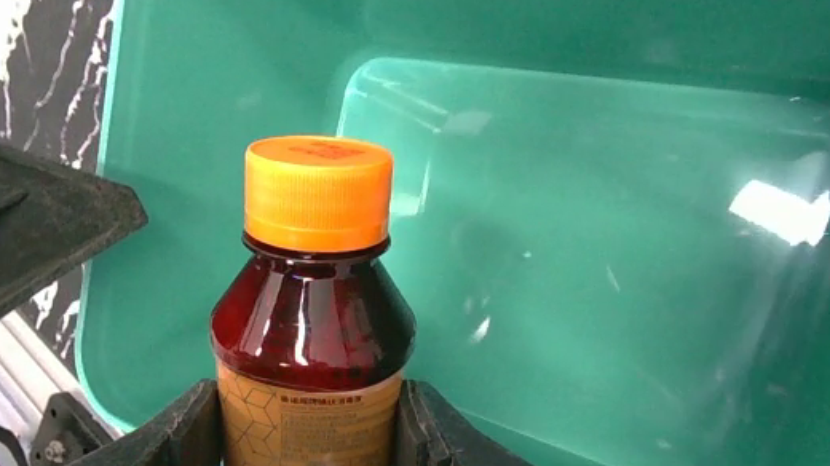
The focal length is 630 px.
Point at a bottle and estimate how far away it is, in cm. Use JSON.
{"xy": [313, 323], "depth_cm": 11.7}
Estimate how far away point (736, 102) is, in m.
0.21
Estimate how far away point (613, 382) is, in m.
0.24
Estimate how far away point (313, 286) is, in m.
0.12
